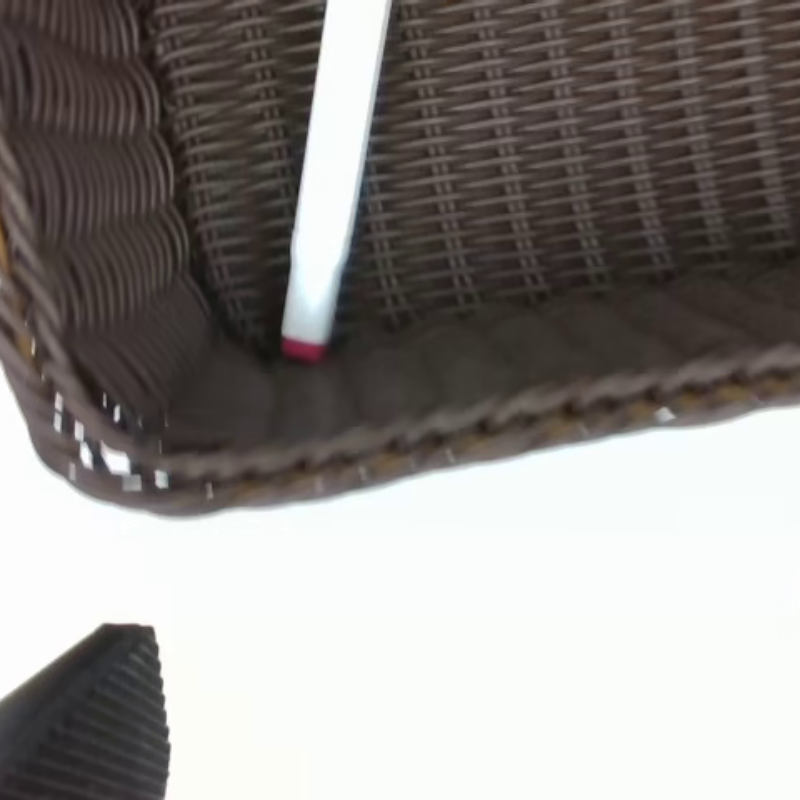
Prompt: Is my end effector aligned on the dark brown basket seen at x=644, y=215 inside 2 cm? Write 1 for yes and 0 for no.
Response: 0

